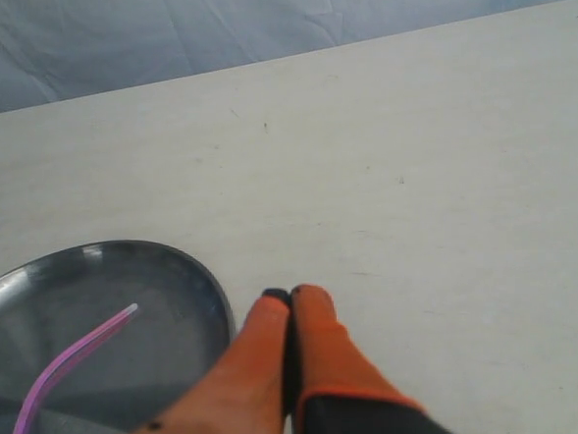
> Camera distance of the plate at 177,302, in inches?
13.7
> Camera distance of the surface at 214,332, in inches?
12.6
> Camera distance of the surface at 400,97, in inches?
19.3
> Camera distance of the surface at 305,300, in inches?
4.2
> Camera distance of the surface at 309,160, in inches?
17.5
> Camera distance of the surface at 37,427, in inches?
11.9
